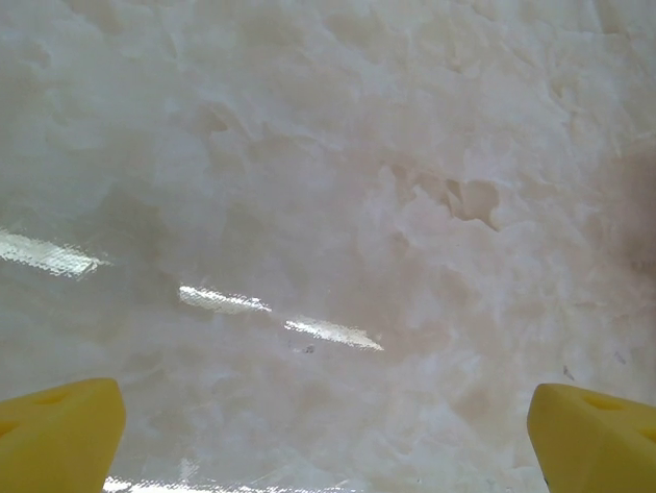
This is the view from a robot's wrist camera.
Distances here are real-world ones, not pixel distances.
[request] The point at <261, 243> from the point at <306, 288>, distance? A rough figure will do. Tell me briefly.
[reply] Approximately 3 centimeters.
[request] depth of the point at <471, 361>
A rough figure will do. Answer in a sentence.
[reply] It's 23 centimeters away.
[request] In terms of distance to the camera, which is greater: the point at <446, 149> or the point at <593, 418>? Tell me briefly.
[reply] the point at <446, 149>
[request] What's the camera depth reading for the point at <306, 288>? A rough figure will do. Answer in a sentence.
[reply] I'd estimate 19 centimeters.
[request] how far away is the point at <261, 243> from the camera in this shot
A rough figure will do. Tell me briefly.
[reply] Maybe 19 centimeters.
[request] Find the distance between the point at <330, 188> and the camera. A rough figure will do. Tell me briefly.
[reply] Estimated at 20 centimeters.
